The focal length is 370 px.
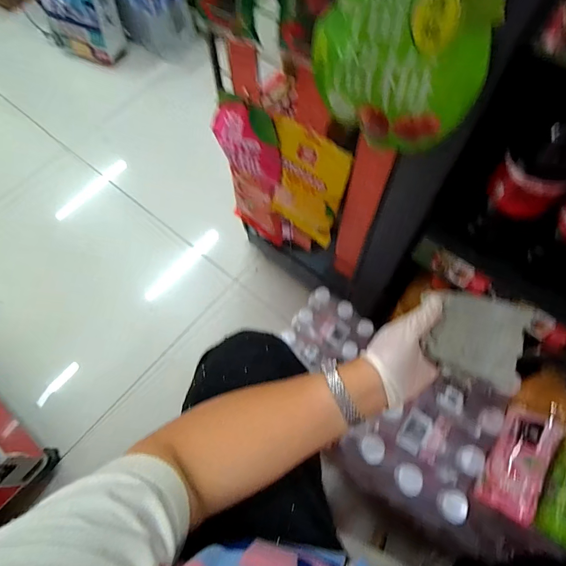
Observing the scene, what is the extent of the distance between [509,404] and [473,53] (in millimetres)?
405

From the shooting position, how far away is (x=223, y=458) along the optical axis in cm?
34.2

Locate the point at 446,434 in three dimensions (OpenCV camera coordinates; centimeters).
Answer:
(21.4, 19.9, 46.4)

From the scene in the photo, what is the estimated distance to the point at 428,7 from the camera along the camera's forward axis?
0.990 feet

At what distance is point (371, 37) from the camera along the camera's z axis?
0.333 metres

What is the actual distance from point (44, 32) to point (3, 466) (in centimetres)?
153.7

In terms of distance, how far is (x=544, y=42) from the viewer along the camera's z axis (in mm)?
289

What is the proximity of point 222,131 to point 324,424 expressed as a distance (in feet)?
1.647

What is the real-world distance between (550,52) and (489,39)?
0.047 m

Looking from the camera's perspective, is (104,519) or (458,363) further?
(458,363)

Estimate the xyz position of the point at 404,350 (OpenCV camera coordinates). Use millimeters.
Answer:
(119, 66, 355)

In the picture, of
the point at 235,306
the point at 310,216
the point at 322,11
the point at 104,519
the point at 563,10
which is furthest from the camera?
the point at 235,306

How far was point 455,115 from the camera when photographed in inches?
13.54

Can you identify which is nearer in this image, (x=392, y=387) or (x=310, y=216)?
(x=392, y=387)

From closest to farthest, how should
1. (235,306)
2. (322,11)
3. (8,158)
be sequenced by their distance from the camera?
(322,11) < (235,306) < (8,158)

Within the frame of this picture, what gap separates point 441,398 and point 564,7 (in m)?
0.416

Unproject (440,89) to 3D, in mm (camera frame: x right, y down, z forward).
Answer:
(140, -170, 335)

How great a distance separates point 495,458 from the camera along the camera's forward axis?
436 mm

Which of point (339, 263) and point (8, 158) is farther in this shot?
point (8, 158)

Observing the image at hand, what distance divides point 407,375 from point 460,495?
0.710ft

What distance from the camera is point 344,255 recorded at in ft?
2.424

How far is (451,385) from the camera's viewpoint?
49.3cm

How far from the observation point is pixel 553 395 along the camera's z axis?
17.62 inches
